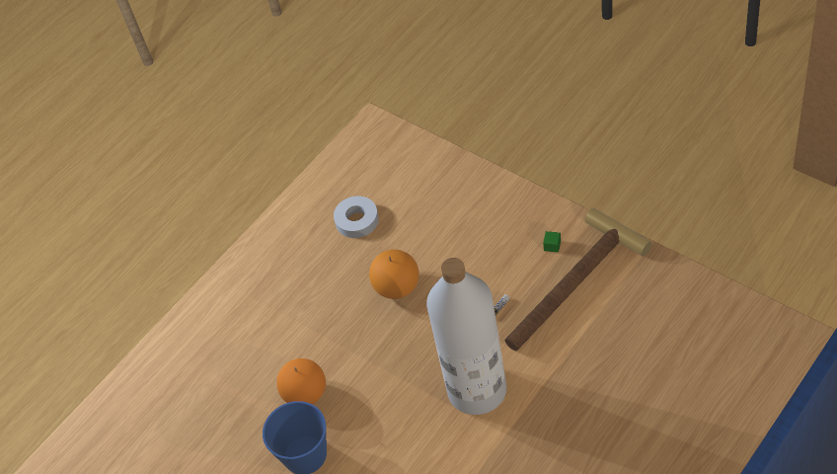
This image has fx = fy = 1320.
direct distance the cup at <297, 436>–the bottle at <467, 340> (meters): 0.34
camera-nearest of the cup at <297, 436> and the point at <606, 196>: cup at <297, 436>
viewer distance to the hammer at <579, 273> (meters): 2.01
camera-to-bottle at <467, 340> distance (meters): 1.76
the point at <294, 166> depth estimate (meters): 3.33
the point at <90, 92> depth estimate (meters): 3.58
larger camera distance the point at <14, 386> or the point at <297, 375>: point at <14, 386>
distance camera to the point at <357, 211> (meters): 2.17
